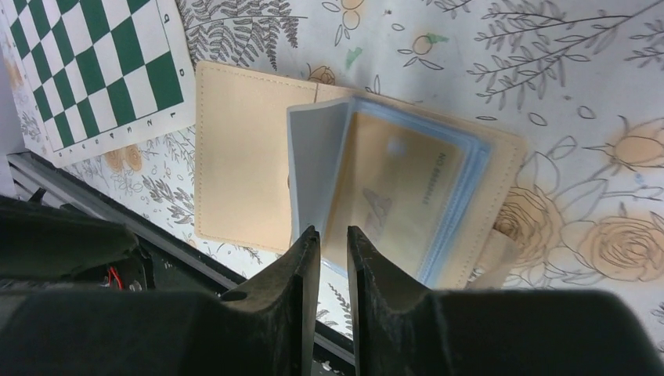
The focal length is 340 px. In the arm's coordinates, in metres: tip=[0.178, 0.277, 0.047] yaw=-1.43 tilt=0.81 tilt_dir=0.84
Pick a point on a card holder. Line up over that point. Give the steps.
Card holder: at (245, 98)
Where the gripper would land: (372, 210)
Error right in the image ≈ -0.060 m
Error up in the image ≈ 0.058 m
Image right, in the arm's axes = (cos(yaw), sin(yaw)) = (cos(-1.43), sin(-1.43)) = (0.140, -0.990)
Image up, in the arm's axes = (-sin(yaw), cos(yaw)) = (0.990, 0.140)
Move = error right × image right + error up × image up = -0.060 × (0.140, -0.990) + 0.058 × (0.990, 0.140) = (0.049, 0.068) m
Goal = tip + move = (0.178, 0.277) + (0.049, 0.068) = (0.227, 0.345) m
Distance to move = √(0.049² + 0.068²) = 0.084 m
Lined up to begin with (within 0.02 m)? 0.084 ≥ 0.02, so no
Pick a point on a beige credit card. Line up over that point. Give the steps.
Beige credit card: at (399, 170)
Where the gripper would land: (372, 210)
Error right in the image ≈ 0.013 m
Error up in the image ≈ 0.023 m
Image right, in the arm's axes = (cos(yaw), sin(yaw)) = (cos(-1.43), sin(-1.43)) = (0.140, -0.990)
Image up, in the arm's axes = (-sin(yaw), cos(yaw)) = (0.990, 0.140)
Move = error right × image right + error up × image up = 0.013 × (0.140, -0.990) + 0.023 × (0.990, 0.140) = (0.025, -0.010) m
Goal = tip + move = (0.178, 0.277) + (0.025, -0.010) = (0.203, 0.267) m
Distance to move = √(0.025² + (-0.010)²) = 0.027 m
Lined up to begin with (within 0.02 m)? 0.027 ≥ 0.02, so no
